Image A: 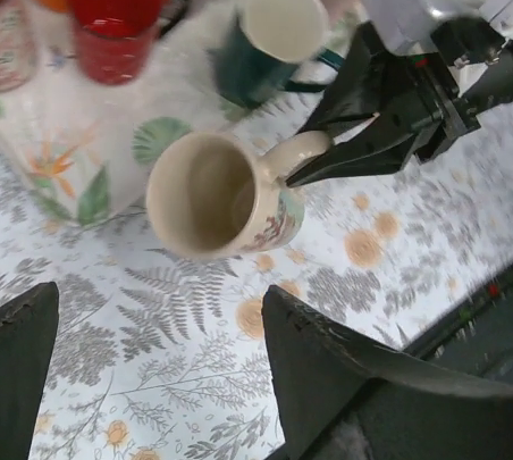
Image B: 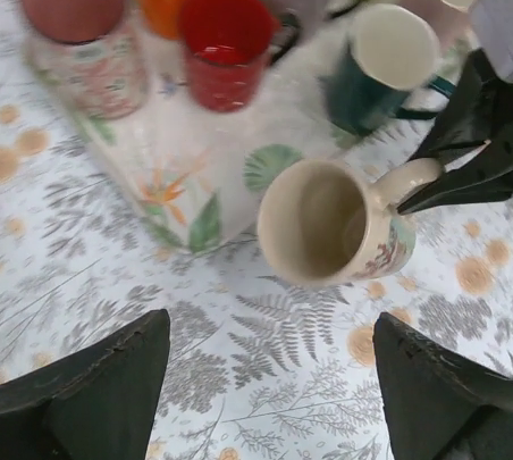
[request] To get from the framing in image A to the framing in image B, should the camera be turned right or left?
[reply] Left
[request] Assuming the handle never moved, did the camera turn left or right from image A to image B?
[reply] Left
